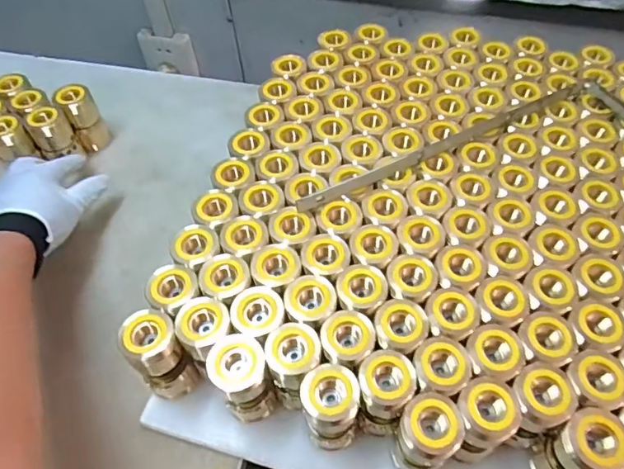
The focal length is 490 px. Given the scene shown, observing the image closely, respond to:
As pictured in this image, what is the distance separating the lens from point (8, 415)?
29.2 centimetres

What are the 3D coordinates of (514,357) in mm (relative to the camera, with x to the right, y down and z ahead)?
(148, 89, 352)

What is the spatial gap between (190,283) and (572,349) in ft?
0.976

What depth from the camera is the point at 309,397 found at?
34.1 centimetres

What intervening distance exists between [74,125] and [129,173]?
8.0 cm

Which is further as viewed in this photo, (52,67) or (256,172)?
(52,67)

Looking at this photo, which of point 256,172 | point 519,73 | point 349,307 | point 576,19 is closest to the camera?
point 349,307

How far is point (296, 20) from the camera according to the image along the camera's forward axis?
748mm

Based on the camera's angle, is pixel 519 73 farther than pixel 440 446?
Yes

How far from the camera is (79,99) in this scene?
1.923ft

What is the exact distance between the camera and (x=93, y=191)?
53.4cm

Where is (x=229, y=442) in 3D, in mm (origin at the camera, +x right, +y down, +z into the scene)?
(-67, 170, 407)

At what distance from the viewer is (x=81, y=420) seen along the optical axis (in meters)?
0.428

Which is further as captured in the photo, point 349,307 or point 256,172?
point 256,172

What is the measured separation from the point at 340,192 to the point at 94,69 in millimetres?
453

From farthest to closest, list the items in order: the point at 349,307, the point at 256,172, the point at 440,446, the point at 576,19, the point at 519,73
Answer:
1. the point at 576,19
2. the point at 519,73
3. the point at 256,172
4. the point at 349,307
5. the point at 440,446

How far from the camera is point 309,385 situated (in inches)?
13.53

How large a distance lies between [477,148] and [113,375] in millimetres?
398

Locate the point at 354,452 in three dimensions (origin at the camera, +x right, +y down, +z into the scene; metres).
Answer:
(0.036, 0.179, 0.405)

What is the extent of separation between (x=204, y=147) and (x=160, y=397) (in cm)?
31.3

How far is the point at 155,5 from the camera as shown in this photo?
0.801m

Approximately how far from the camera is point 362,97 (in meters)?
0.522

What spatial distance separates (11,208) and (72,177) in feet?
0.490
